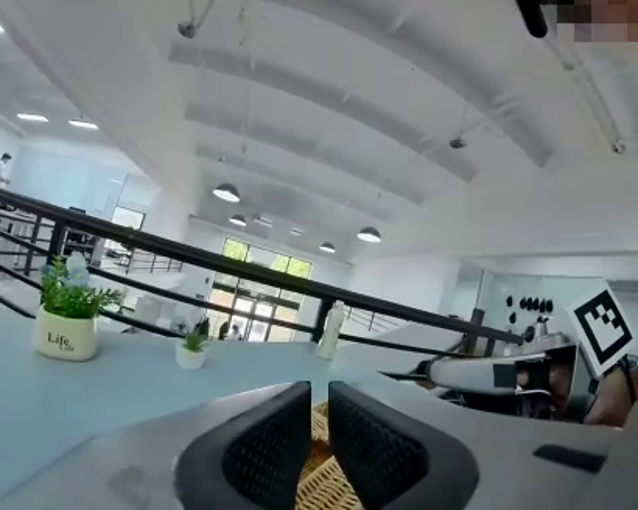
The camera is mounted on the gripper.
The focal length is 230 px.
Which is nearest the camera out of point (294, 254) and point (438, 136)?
It's point (438, 136).
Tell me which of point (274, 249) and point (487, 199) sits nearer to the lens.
Pretty sure it's point (487, 199).
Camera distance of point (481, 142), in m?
Point (481, 142) sits about 2.99 m away.
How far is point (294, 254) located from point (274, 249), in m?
Around 0.63 m, point to point.
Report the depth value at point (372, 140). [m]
I'd say 3.93 m.
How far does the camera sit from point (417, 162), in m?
Estimated at 4.08 m.
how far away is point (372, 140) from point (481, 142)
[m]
~1.80 m
